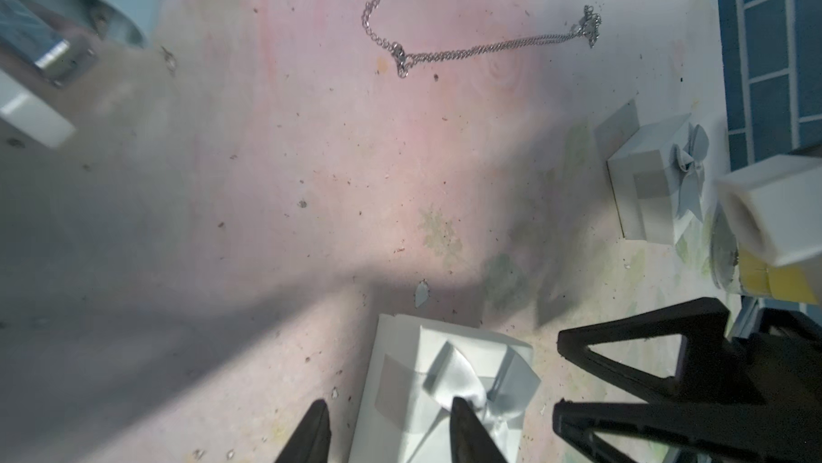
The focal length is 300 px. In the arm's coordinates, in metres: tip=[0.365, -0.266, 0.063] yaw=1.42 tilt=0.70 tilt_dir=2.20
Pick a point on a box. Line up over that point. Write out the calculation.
Box: at (399, 449)
Going straight down, the gripper lands at: (335, 352)
Error right in the image ~ 0.013 m
Error up in the image ~ -0.026 m
Image right, in the arm's axes = (cos(yaw), sin(yaw)) = (cos(1.42), sin(1.42)) = (0.150, 0.989)
Image up, in the arm's axes = (-sin(yaw), cos(yaw)) = (-0.989, 0.150)
Move = error right * image right + error up * image up = 0.013 * (0.150, 0.989) + (-0.026) * (-0.989, 0.150) = (0.028, 0.009) m
New position = tip + move = (0.365, -0.266) + (0.028, 0.009) = (0.393, -0.257) m
Distance to move = sqrt(0.028**2 + 0.009**2) = 0.029 m
Already lined up (within 0.02 m)? 0.029 >= 0.02, so no
